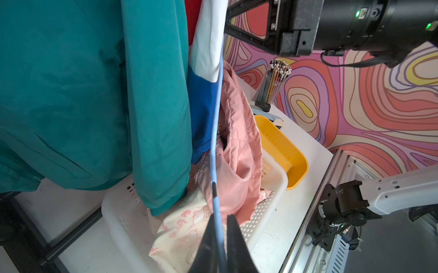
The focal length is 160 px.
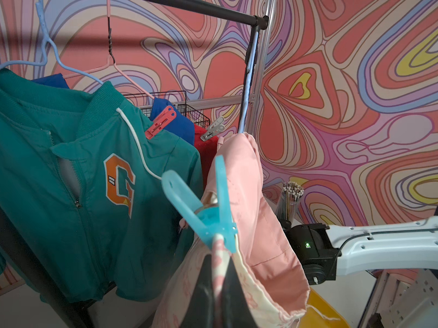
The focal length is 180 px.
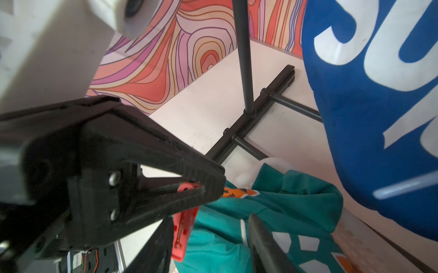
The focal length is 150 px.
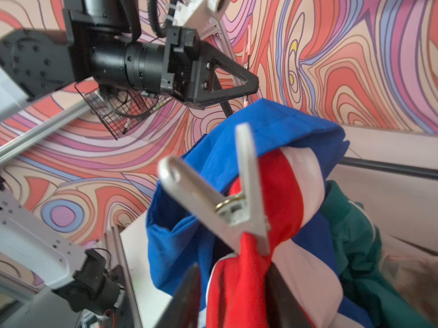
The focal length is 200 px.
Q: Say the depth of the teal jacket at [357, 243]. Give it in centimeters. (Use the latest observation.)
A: Close to 23.1 cm.
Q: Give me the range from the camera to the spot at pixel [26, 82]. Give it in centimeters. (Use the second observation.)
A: Approximately 21.8 cm.
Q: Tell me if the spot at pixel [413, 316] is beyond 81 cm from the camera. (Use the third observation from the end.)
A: No
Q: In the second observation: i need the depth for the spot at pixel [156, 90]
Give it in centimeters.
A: About 64.0 cm from the camera.
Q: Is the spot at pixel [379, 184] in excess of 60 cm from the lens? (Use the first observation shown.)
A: No
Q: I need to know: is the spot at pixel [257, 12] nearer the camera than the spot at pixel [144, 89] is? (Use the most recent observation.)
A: No
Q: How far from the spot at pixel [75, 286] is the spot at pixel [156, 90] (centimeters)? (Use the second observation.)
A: About 54.9 cm apart.
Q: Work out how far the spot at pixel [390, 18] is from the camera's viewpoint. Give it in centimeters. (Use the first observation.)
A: 13.5 cm from the camera.
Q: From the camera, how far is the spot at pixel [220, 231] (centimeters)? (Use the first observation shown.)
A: 8.1 cm.
